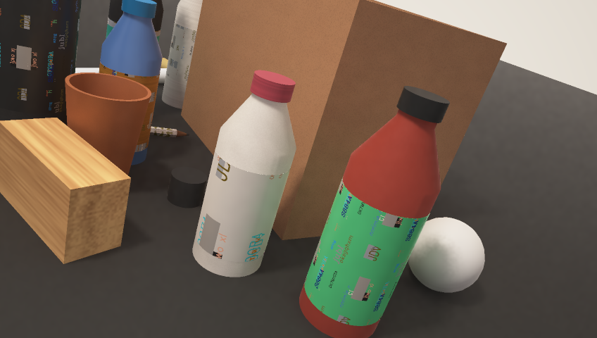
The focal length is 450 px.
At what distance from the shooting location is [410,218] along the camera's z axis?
282 mm

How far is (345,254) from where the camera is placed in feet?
0.98

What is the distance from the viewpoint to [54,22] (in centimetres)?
39.0

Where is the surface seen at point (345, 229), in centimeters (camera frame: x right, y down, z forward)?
(3.1, 4.0, 29.6)

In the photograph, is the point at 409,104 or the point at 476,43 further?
the point at 476,43

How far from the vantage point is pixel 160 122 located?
0.59m

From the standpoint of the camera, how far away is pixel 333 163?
402mm

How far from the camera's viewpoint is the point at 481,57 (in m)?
0.44

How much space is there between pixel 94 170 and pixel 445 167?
1.177ft

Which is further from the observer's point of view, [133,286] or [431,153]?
[133,286]

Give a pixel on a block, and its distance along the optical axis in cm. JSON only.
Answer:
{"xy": [63, 187], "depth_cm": 29.3}

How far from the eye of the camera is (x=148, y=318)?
28.8 centimetres

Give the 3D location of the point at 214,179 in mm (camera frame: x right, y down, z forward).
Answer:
(-62, 8, 327)

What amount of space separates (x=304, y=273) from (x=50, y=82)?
0.29 m

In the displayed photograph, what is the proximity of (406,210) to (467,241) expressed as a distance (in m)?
0.13

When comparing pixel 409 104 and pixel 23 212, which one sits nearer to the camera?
pixel 409 104

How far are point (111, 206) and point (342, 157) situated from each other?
197mm

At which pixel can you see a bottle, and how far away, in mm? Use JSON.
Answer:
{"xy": [247, 179], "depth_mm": 314}

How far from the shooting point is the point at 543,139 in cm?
128.1

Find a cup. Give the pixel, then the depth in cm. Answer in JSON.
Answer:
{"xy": [107, 115], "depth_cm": 36.0}
